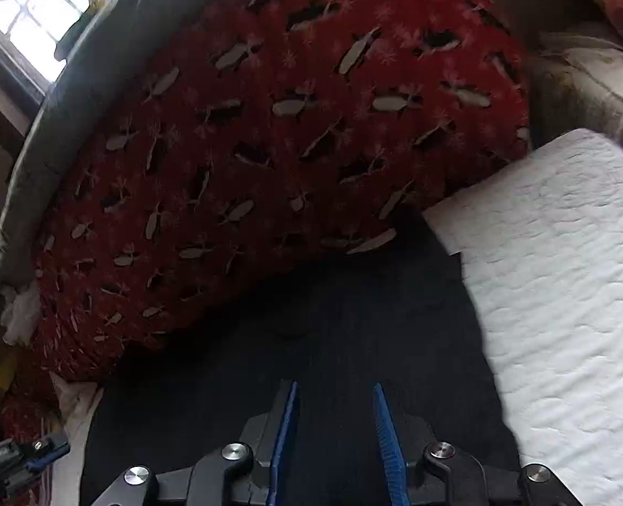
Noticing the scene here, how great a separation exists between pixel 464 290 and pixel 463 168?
0.161 m

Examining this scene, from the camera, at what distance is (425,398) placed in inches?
6.28

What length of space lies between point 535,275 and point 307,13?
273mm

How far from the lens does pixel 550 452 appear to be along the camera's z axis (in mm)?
107

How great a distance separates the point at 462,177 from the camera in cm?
31.7

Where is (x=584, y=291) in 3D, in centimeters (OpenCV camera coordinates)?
(16.7, 1.7, 15.1)

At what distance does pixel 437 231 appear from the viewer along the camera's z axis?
28.6 centimetres

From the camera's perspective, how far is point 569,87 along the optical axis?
291mm

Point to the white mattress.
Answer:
[619,312]

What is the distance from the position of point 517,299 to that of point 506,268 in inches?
1.19

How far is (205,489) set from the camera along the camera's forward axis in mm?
58

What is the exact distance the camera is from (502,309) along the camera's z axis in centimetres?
18.7

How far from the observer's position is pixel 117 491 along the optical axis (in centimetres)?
5.4

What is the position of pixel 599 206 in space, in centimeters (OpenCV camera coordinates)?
(21.6, -4.5, 17.8)

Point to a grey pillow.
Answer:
[58,119]

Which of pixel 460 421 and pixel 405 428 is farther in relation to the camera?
pixel 460 421

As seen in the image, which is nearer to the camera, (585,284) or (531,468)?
(531,468)

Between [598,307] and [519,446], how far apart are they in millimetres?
95

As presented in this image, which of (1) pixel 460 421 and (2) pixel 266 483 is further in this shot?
(1) pixel 460 421

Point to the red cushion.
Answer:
[282, 124]
